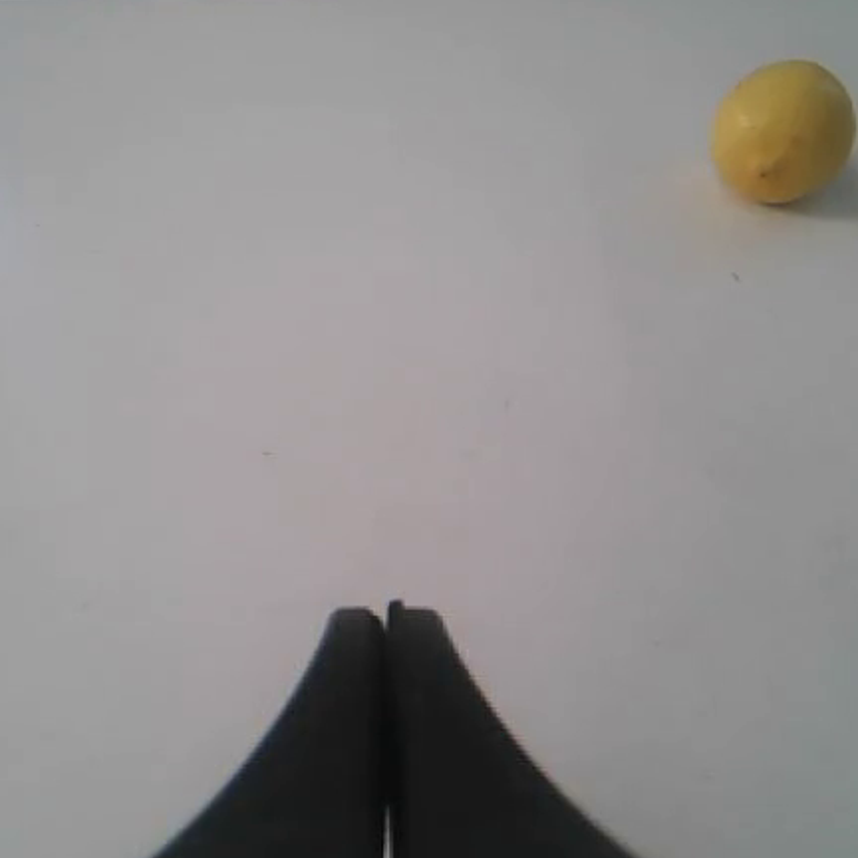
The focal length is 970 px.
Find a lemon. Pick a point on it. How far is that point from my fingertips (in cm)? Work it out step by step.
Where the fingertips would meet: at (383, 679), depth ≈ 12.0 cm
Lemon: at (785, 130), depth ≈ 37.0 cm
Forward = object depth − fingertip depth = 37.0 − 12.0 = 25.0 cm
Right of the fingertips ≈ 15.4 cm
Down from the fingertips ≈ -14.0 cm
Straight-line distance = √(forward² + right² + down²) = √(25.0² + 15.4² + (-14.0)²) = 32.5 cm
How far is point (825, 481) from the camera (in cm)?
29.9
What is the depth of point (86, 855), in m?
0.221
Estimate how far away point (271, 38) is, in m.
0.588
